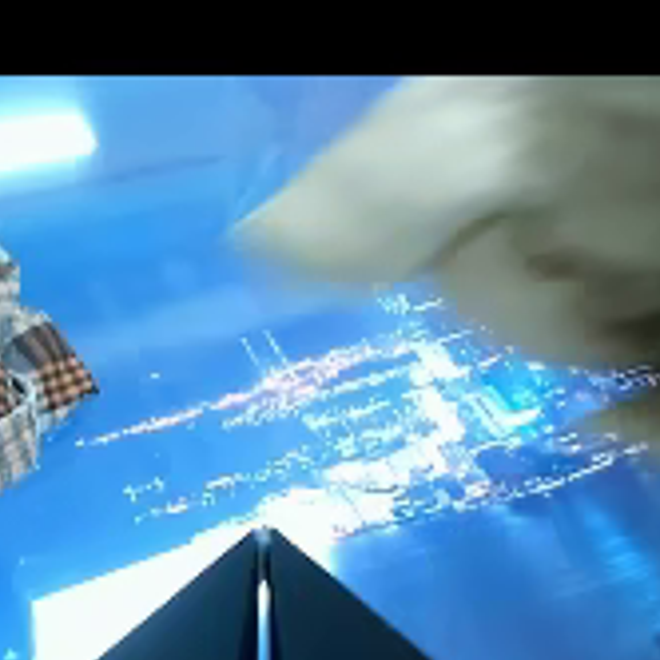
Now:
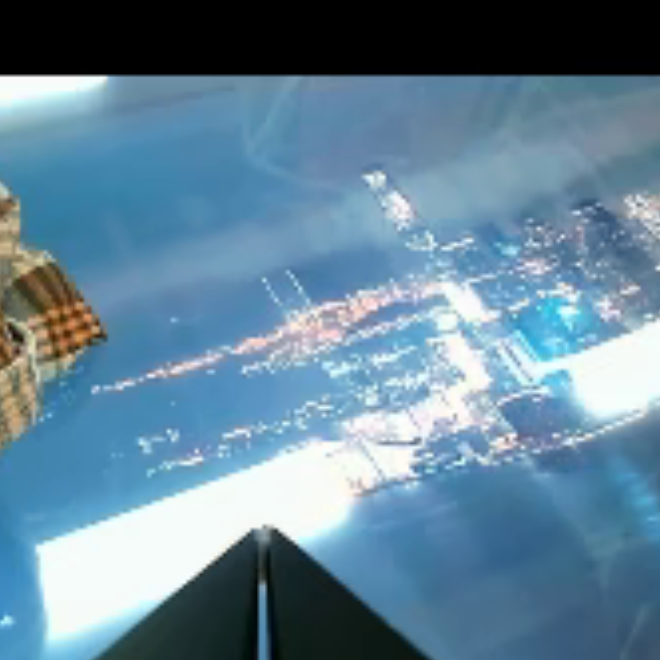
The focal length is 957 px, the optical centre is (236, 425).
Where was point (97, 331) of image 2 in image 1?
[89, 386]
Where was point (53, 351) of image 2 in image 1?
[49, 404]
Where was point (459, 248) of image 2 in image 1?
[431, 308]
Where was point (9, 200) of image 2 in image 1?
[9, 264]
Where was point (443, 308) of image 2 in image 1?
[415, 364]
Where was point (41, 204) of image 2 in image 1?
[37, 270]
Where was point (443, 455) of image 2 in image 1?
[420, 501]
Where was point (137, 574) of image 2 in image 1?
[129, 616]
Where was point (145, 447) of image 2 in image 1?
[131, 495]
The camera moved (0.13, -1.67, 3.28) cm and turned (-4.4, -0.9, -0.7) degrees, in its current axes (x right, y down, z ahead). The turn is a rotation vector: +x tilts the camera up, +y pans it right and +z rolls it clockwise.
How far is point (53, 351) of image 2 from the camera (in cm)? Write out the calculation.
Match in image 1: (49, 404)
Lens distortion: small
Without the rotation = (49, 404) rotated by (4.4, 0.9, 0.7) degrees = (64, 328)
Shift in y = 328 - 351 = -23 px
Pixels from centre = 328 - 425 = -97 px
Depth = (focal length × move down - pixels from centre × move ahead) / shift = (957 × (-1.67) - (-97) × 3.28) / (-23) = (-1598.19 - (-318.16)) / (-23) = -1280.03 / (-23) = 55.7 cm
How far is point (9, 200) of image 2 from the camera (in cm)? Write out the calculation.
Match in image 1: (9, 264)
Lens distortion: small
Without the rotation = (9, 264) rotated by (4.4, 0.9, 0.7) degrees = (24, 185)
Shift in x = 24 - 9 = 15 px
Pixels from centre = 24 - 236 = -212 px
Depth = (focal length × move right - pixels from centre × move ahead) / shift = (957 × 0.13 - (-212) × 3.28) / 15 = (124.41 - (-695.36)) / 15 = 819.77 / 15 = 54.7 cm
